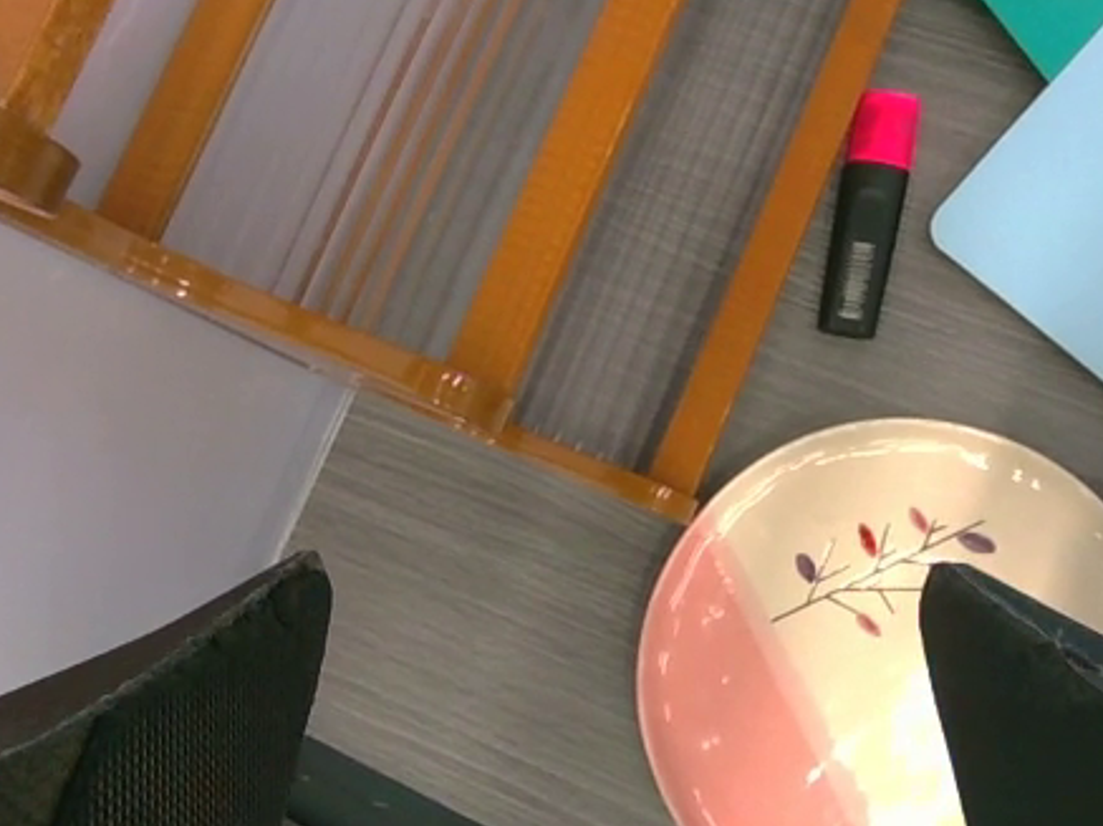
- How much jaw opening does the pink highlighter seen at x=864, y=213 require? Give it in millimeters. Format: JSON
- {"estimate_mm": 27}
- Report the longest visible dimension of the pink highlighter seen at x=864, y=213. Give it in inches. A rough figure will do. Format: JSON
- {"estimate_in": 4}
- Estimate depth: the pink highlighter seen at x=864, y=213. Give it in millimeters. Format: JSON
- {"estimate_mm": 414}
